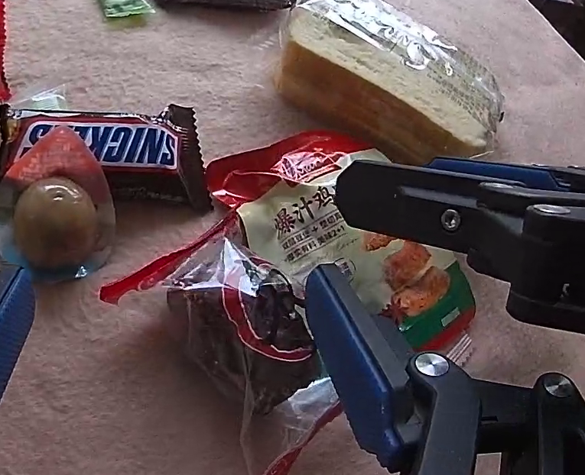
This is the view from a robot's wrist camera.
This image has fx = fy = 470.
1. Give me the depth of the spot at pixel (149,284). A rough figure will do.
Approximately 13 cm
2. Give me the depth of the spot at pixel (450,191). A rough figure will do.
Approximately 11 cm
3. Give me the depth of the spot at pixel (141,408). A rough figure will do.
Approximately 12 cm
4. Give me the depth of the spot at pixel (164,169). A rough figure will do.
Approximately 15 cm
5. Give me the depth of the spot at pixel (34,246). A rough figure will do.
Approximately 12 cm
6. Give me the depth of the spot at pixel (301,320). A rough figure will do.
Approximately 12 cm
